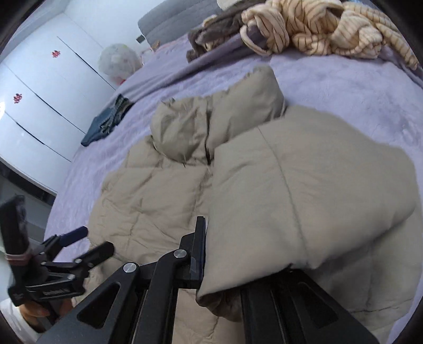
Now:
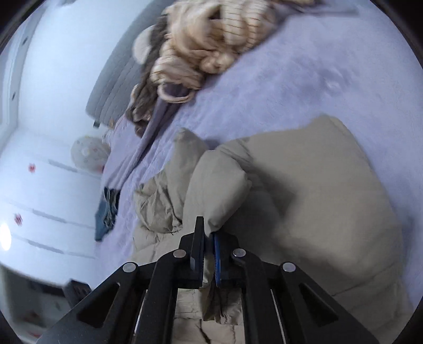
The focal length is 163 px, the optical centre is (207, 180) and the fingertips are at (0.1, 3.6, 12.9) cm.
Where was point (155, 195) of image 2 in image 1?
[190, 112]
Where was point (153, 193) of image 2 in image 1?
[187, 110]
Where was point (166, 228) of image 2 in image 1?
[181, 155]
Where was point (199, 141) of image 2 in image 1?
[279, 87]
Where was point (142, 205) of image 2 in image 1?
[166, 117]
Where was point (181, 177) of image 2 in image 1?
[246, 107]
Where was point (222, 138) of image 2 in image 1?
[295, 103]
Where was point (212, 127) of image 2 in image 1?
[286, 88]
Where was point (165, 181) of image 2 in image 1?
[210, 105]
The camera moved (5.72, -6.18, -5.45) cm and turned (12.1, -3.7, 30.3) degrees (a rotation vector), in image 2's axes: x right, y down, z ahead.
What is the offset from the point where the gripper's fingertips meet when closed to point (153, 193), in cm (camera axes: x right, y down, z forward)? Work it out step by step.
Match in image 1: (187, 110)
Lens distortion: too large to triangulate
Estimated depth ≈ 33.5 cm
Right of the camera ≈ -11.6 cm
Down from the camera ≈ 2.7 cm
From the fingertips = (right, down, depth) - fingertips = (-11.6, 2.7, 33.5) - (0.1, 3.6, 12.9) = (-11.7, -0.9, 20.6) cm
Between the fingers? no
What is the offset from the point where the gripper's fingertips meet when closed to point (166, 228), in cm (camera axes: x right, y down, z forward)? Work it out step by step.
Match in image 1: (181, 155)
Lens distortion: too large to triangulate
Estimated depth ≈ 30.6 cm
Right of the camera ≈ -8.2 cm
Down from the camera ≈ 9.5 cm
From the fingertips = (right, down, depth) - fingertips = (-8.2, 9.5, 30.6) - (0.1, 3.6, 12.9) = (-8.3, 5.9, 17.7) cm
Between the fingers? no
